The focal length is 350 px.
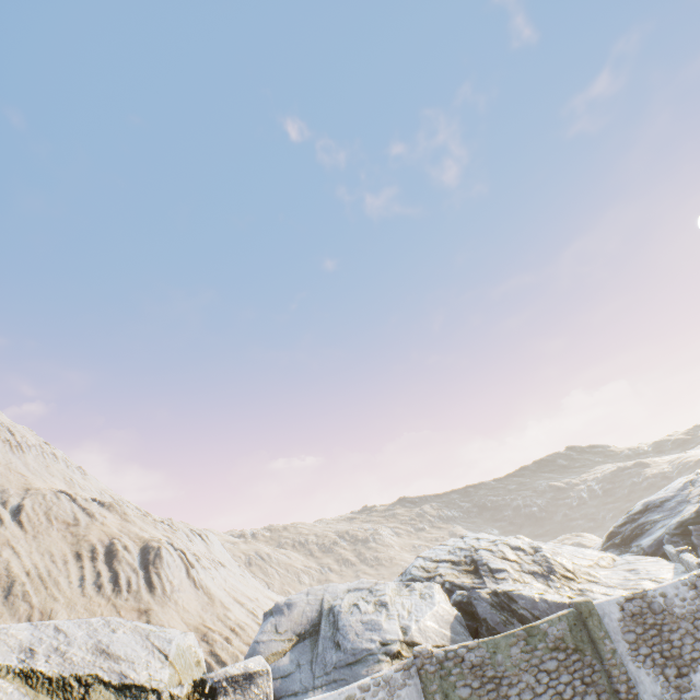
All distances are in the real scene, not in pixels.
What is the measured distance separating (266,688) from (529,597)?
37.3ft

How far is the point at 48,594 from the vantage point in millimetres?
27484

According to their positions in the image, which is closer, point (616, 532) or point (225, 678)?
point (225, 678)

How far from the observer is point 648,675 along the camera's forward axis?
12.0m

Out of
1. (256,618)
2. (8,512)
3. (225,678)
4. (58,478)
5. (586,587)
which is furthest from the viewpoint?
(58,478)

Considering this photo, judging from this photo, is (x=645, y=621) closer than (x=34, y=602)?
Yes

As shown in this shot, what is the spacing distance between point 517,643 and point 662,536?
20003 mm

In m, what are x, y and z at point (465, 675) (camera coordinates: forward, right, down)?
(11.96, 3.94, 11.12)

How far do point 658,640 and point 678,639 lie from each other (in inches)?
29.0

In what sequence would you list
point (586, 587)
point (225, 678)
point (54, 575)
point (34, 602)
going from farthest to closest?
point (54, 575) → point (34, 602) → point (586, 587) → point (225, 678)

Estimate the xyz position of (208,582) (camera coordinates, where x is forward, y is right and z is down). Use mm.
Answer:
(35969, -14556, 23885)

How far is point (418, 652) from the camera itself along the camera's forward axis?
12273 mm

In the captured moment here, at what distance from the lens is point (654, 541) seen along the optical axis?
966 inches

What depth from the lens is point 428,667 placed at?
12.0 m

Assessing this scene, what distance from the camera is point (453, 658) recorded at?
12.2 meters

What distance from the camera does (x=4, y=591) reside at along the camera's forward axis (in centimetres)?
2652

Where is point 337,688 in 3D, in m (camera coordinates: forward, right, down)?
(12.22, -0.44, 11.82)

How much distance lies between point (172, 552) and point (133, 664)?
3034 cm

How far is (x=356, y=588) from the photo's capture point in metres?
19.0

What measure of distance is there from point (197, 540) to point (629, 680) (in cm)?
7204

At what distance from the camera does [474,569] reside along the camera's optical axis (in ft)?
70.7

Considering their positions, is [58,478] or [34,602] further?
[58,478]

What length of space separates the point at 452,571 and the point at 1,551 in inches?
1481
